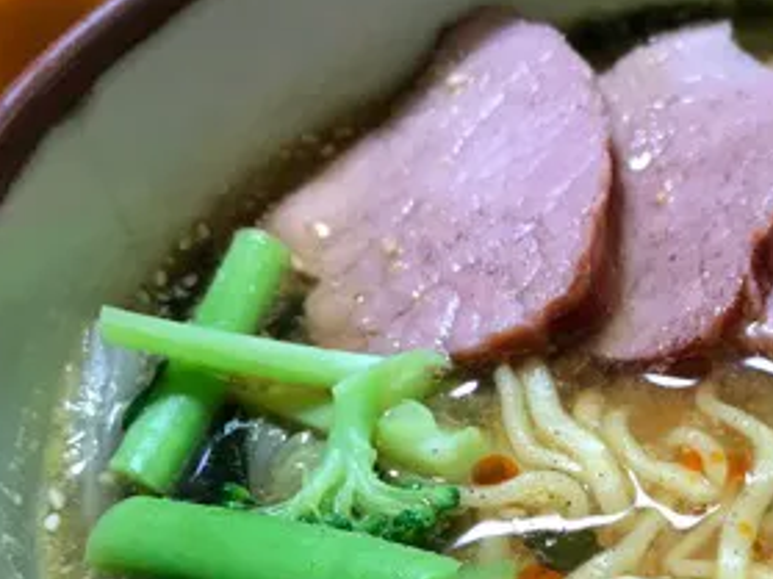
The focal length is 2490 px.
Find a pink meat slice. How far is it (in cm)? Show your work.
Position in the image: (464, 203)
Edges: (342, 347), (585, 65)
Size in the image = √((585 - 342)² + (347 - 65)²) = 372 px
Real size ≈ 4.7 cm
Distance = focal length × real size / size in the image = 2490 × 4.7 / 372 = 31.5 cm
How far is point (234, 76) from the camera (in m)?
0.312
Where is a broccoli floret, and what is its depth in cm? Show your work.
Position in the image: (344, 419)
Edges: (106, 308), (458, 502)
Size in the image = √((458 - 106)² + (502 - 308)²) = 402 px
Real size ≈ 4.7 cm
Distance = focal length × real size / size in the image = 2490 × 4.7 / 402 = 29.1 cm
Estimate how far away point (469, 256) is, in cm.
31.0
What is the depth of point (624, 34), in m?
0.346
